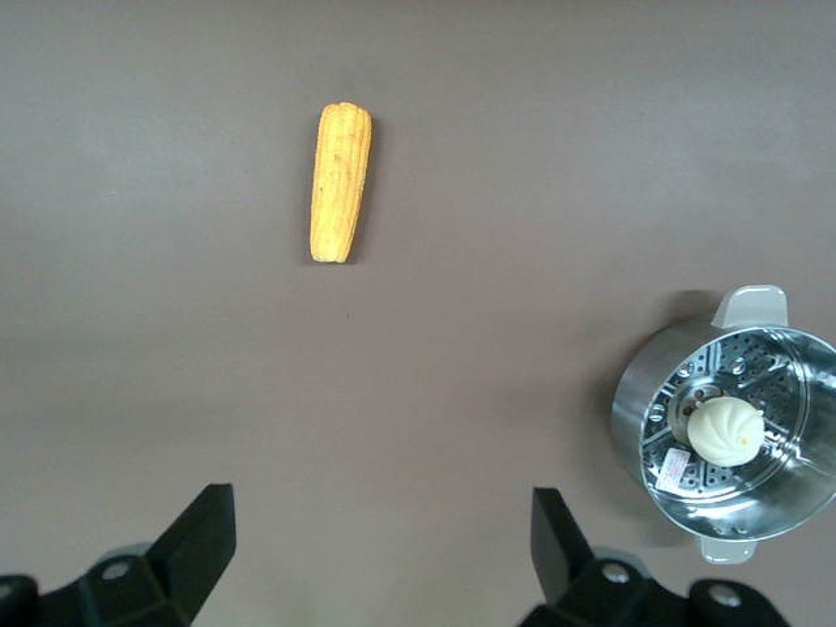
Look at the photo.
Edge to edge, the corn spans 47 millimeters.
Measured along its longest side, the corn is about 153 millimeters.
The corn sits 483 millimeters from the camera.
